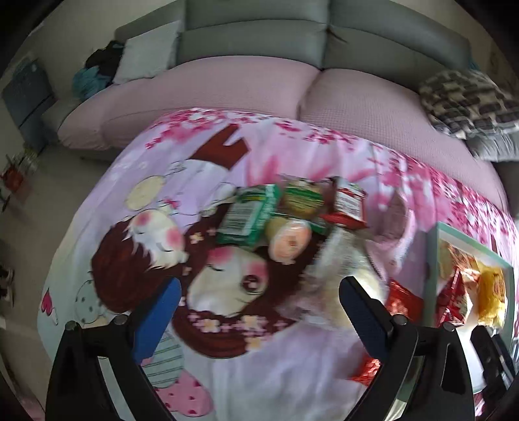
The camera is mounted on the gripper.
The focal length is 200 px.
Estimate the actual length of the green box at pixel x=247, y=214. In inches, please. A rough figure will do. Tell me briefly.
3 in or so.
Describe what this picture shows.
A black gripper reaches over a table with a pink and brown patterned cloth, where several snack-like packages lie beside a green-rimmed container, with a sofa behind.
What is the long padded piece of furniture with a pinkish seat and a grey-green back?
a sofa
